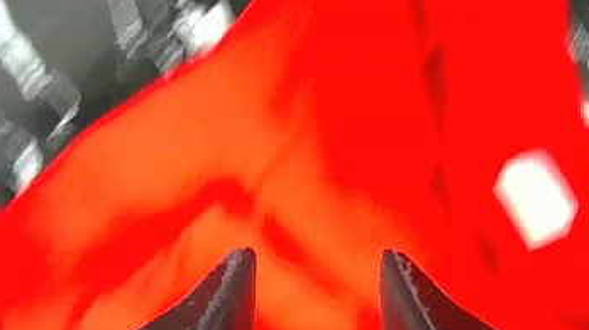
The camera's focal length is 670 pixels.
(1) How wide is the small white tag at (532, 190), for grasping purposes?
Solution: 23 millimetres
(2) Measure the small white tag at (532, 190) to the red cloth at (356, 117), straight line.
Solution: 68 millimetres
